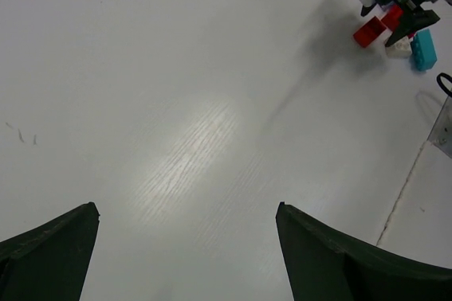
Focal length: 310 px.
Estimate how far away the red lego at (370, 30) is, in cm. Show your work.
True span ≈ 5.2 cm
Opposite edges: (357, 42), (380, 22)
Apparent span = sqrt((380 - 357)^2 + (42 - 22)^2) = 30 px
Distance = focal length * true span / apparent span = 310 * 5.2 / 30 = 53.7 cm
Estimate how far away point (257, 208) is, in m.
0.43
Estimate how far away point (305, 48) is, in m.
0.52
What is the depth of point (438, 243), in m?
0.48
